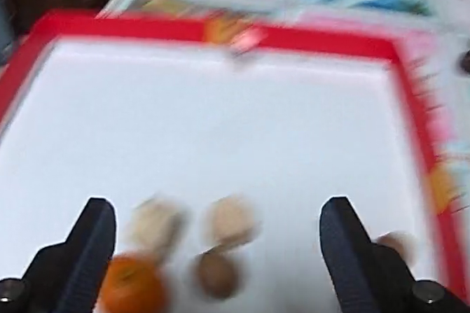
The brown round fruit at <218, 272> is roughly 0.018 metres across.
The brown round fruit at <218, 272> and the red-rimmed white tray at <124, 110> sit about 0.131 metres from each other.
